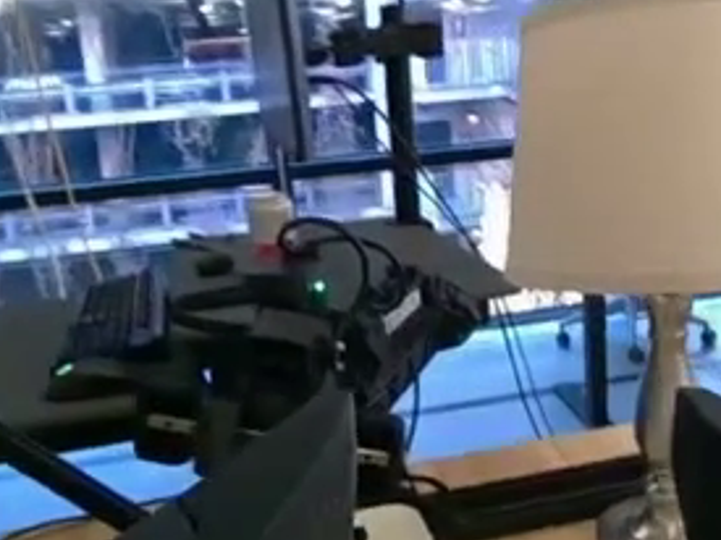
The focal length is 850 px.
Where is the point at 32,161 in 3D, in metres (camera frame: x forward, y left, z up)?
(3.632, 1.339, 0.448)

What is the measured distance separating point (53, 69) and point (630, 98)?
340.5 cm

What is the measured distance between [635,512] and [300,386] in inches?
13.26

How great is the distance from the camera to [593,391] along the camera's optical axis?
3.240m

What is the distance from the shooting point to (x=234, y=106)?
3658 mm

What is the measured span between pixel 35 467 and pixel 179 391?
0.207 metres

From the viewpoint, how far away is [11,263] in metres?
3.677

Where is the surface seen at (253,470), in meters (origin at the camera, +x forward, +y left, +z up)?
(0.082, 0.010, -0.019)

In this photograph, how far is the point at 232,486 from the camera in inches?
3.10

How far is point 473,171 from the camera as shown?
373.7 cm

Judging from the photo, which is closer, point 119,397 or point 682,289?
point 682,289

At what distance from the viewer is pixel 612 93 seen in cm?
57.7

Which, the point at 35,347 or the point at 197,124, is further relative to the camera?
the point at 197,124

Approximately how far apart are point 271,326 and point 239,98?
313.3 centimetres

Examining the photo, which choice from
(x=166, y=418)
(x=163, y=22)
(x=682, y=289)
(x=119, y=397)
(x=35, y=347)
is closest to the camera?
(x=682, y=289)

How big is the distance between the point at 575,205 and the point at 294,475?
544 mm

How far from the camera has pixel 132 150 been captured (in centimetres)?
365.9

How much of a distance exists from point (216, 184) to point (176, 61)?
531 millimetres

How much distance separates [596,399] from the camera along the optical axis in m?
3.206

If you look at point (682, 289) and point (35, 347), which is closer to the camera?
point (682, 289)

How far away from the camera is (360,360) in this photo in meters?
0.725

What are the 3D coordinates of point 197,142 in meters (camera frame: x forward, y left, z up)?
(3.670, 0.676, 0.536)

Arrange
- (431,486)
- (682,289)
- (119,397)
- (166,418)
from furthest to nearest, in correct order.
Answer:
(119,397), (431,486), (166,418), (682,289)
